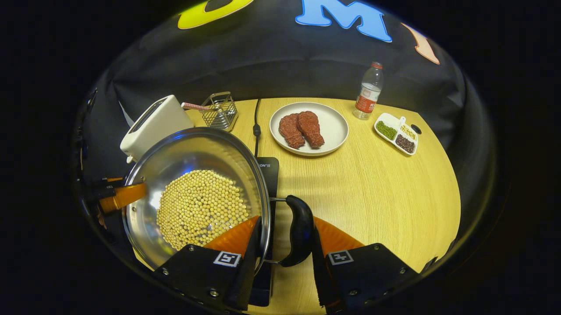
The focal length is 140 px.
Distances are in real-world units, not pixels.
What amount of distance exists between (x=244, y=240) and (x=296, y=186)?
0.208m

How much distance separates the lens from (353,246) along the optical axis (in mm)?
70

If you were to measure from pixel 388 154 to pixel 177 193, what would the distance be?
1.658ft

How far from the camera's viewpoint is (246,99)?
0.519 m

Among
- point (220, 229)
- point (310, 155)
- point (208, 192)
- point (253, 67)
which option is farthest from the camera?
point (253, 67)

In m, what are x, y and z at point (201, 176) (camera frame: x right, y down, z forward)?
(-0.134, 0.029, 0.208)

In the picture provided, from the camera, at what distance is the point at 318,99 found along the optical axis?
0.482 m

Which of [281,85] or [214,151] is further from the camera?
[281,85]

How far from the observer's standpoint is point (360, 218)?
0.226m

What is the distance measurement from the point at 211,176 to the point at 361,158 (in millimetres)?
338

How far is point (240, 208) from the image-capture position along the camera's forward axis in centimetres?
17.5

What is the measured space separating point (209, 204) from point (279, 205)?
131 millimetres

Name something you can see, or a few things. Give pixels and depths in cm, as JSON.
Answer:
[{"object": "wooden table", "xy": [372, 193], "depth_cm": 25.6}]

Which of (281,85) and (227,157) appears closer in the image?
(227,157)

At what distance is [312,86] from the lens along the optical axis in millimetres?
447

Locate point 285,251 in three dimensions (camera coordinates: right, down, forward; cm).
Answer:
(0.8, 18.4, 20.1)

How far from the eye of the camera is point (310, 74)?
399mm

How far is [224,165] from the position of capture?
7.73 inches
